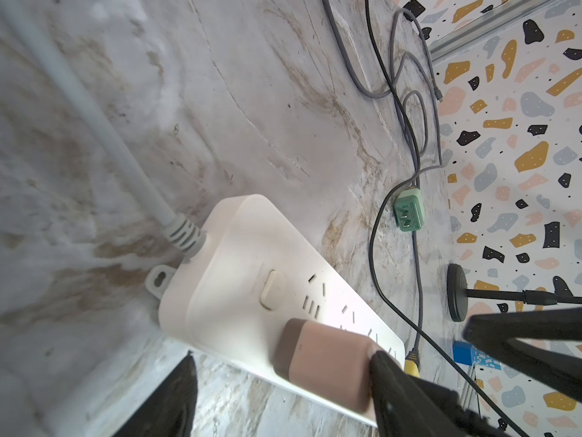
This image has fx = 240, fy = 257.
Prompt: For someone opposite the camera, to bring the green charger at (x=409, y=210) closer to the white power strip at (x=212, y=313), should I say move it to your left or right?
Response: Right.

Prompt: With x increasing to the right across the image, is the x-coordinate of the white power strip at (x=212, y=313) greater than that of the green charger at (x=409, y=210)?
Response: No.

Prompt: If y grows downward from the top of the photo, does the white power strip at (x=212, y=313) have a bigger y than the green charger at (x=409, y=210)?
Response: Yes.

